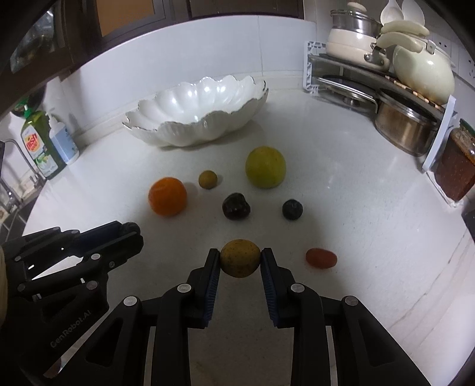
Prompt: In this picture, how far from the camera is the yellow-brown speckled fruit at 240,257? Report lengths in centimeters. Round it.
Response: Roughly 11 cm

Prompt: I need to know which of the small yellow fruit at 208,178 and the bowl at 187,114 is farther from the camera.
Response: The bowl

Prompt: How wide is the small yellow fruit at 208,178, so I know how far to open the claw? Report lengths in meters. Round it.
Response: Roughly 0.02 m

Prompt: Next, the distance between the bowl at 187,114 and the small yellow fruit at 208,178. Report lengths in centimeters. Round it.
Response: Roughly 26 cm

